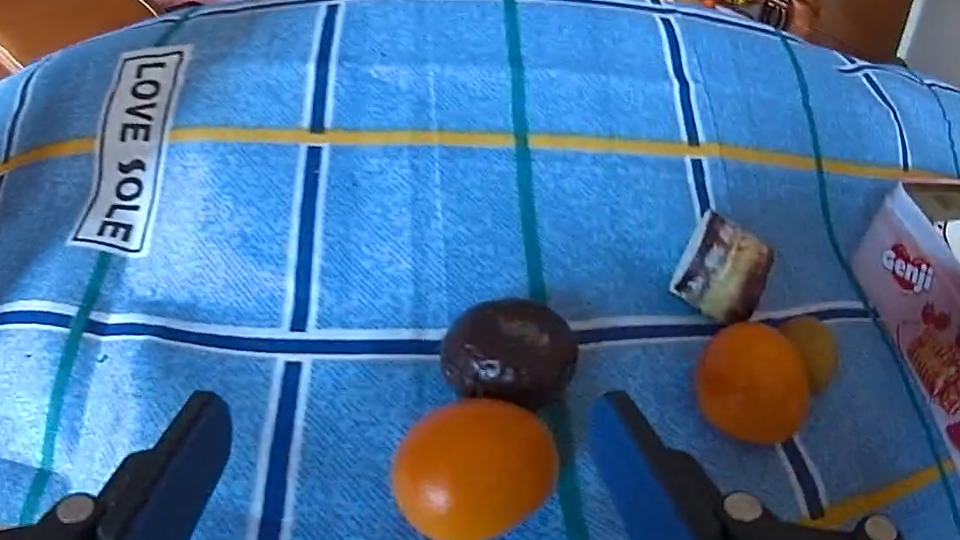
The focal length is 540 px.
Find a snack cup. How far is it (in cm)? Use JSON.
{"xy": [724, 265], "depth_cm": 15.2}
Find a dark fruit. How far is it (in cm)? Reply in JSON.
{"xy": [509, 351], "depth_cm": 13.5}
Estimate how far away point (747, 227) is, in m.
0.193
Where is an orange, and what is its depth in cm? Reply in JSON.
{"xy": [476, 469], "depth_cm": 10.9}
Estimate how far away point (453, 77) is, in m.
0.206
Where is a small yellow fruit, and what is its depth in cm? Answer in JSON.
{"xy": [811, 351], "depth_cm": 13.3}
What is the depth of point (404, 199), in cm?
19.0
